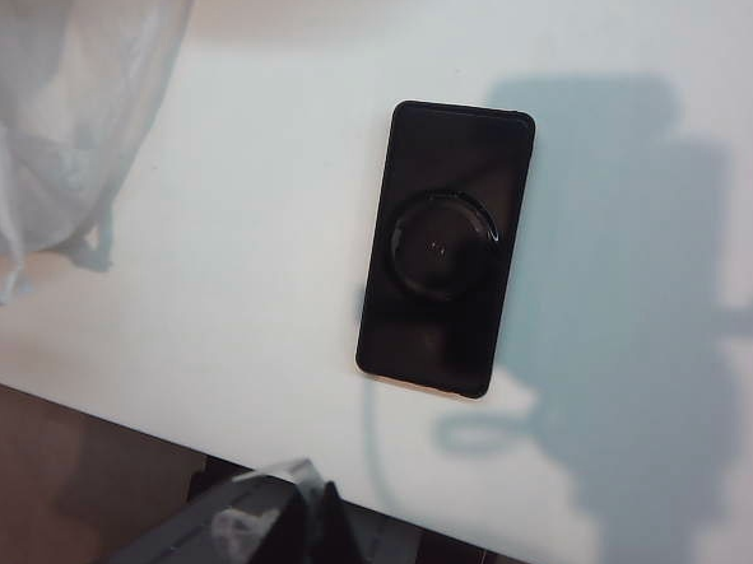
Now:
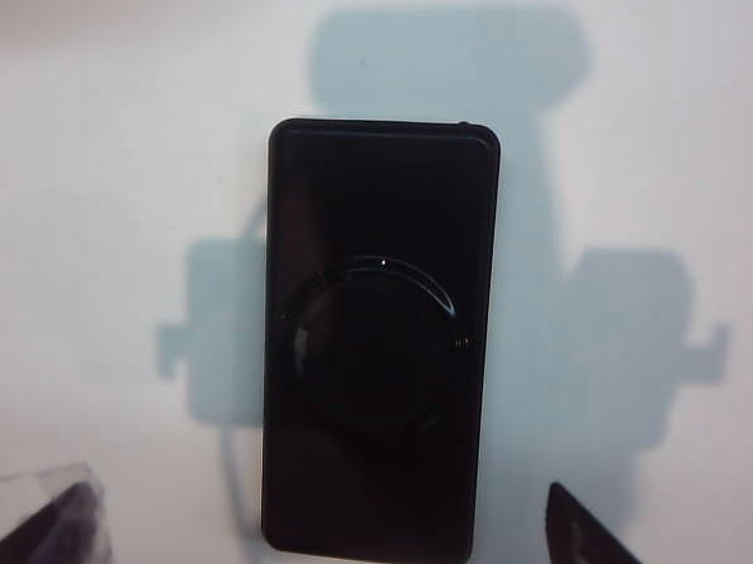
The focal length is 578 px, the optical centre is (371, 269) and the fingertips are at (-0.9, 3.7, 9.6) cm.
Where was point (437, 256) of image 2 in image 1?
[488, 191]
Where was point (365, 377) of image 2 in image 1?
[433, 262]
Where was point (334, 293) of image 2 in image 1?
[420, 208]
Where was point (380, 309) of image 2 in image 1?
[448, 220]
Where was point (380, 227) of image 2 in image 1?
[454, 170]
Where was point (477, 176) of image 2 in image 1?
[519, 146]
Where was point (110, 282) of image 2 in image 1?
[278, 194]
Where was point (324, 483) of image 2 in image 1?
[400, 328]
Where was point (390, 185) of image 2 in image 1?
[464, 144]
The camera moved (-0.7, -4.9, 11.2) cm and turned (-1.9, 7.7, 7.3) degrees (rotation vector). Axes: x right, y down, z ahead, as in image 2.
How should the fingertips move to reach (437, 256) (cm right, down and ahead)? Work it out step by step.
Match in image 1: (488, 191)
Lens distortion: small
Without the rotation = (488, 191) rotated by (1.9, -7.7, -7.3) degrees = (398, 164)
Parallax in y = 164 - 256 = -92 px
Pixels from centre = 164 - 269 = -105 px
Depth = (focal length * move down - pixels from centre * move ahead) / parallax = (578 * (-4.9) - (-105) * 11.2) / (-92) = (-2832.2 - (-1176)) / (-92) = -1656.2 / (-92) = 18.0 cm
Right of the camera = (x - centre x) * depth / focal length = (437 - 371) * 18.0 / 578 = 2.1 cm
Down from the camera = (y - centre y) * depth / focal length = (256 - 269) * 18.0 / 578 = -0.4 cm
Offset = (right, down, depth) - fingertips = (2.1, -0.4, 18.0) - (-0.9, 3.7, 9.6) = (3.0, -4.1, 8.4) cm
Is that point where the fingertips would close? no
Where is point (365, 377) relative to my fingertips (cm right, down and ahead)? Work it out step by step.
Match in image 1: (433, 262)
Lens distortion: small
Without the rotation = (433, 262) rotated by (1.9, -7.7, -7.3) degrees = (353, 240)
Parallax in y = 240 - 377 = -137 px
Pixels from centre = 240 - 269 = -29 px
Depth = (focal length * move down - pixels from centre * move ahead) / parallax = (578 * (-4.9) - (-29) * 11.2) / (-137) = (-2832.2 - (-324.8)) / (-137) = -2507.4 / (-137) = 18.3 cm
Right of the camera = (x - centre x) * depth / focal length = (365 - 371) * 18.3 / 578 = -0.2 cm
Down from the camera = (y - centre y) * depth / focal length = (377 - 269) * 18.3 / 578 = 3.4 cm
Offset = (right, down, depth) - fingertips = (-0.2, 3.4, 18.3) - (-0.9, 3.7, 9.6) = (0.7, -0.3, 8.7) cm
Is that point where the fingertips would close? no
